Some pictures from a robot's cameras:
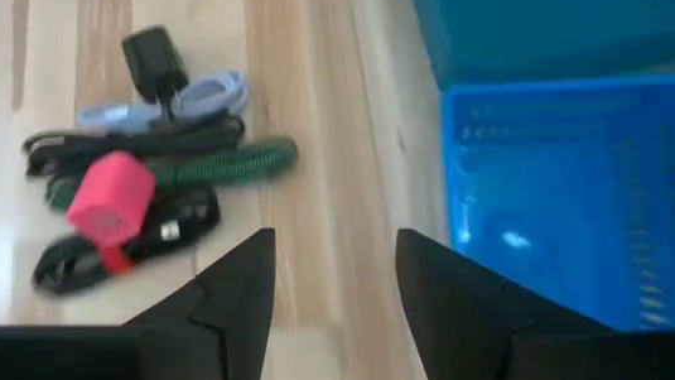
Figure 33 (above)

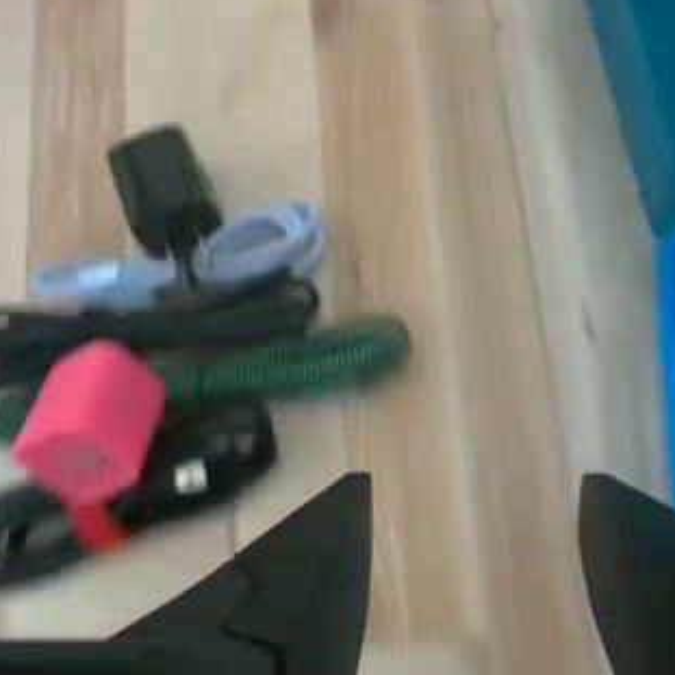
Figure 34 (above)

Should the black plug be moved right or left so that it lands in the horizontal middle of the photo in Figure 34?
right
